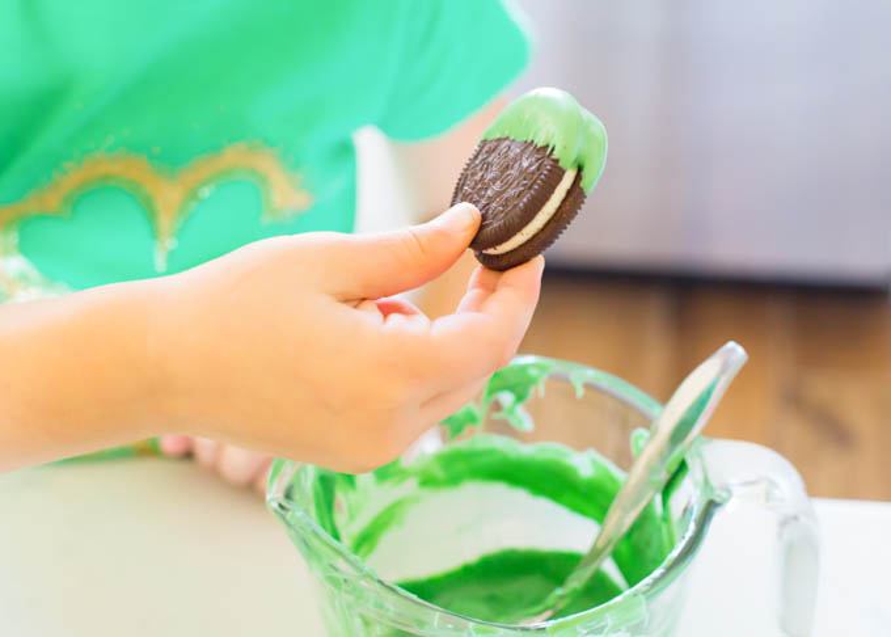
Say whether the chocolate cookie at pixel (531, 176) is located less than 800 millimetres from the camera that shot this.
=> Yes.
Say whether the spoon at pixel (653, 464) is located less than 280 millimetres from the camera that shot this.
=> No.
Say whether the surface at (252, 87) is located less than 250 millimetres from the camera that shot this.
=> No.
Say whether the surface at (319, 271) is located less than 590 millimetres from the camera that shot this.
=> Yes.
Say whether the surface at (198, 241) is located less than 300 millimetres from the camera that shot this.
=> No.
